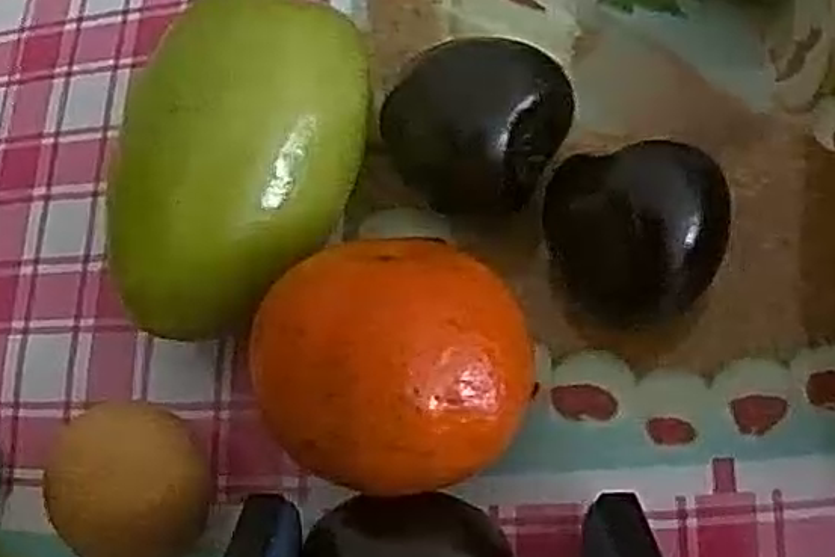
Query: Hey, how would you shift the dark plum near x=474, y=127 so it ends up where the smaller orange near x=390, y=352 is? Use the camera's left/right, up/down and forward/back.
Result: left: 0.011 m, then down: 0.031 m, then back: 0.020 m
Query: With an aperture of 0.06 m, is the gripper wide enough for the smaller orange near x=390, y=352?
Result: yes
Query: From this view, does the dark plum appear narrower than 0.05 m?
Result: yes
